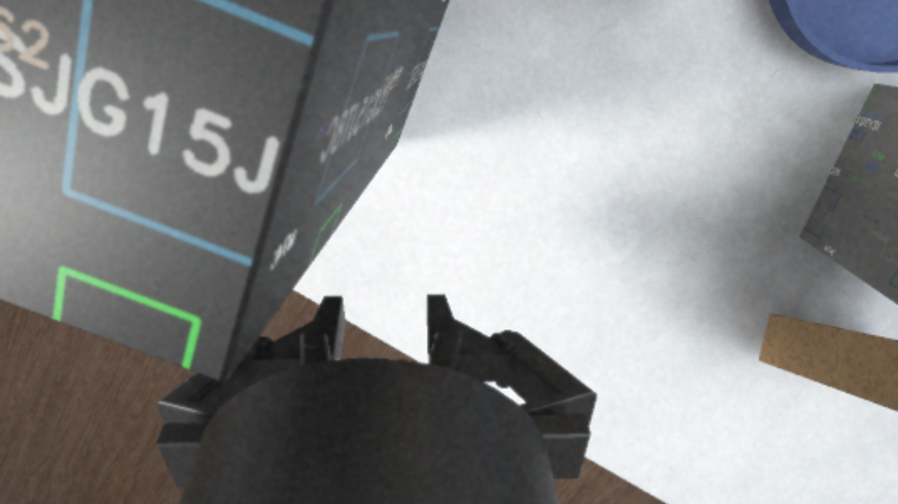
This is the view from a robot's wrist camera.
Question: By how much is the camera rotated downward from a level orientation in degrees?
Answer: 68

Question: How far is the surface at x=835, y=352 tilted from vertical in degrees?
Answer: 0

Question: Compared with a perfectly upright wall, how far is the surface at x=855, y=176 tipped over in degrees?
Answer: 0

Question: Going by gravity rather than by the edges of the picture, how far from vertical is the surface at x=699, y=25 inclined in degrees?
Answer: 90

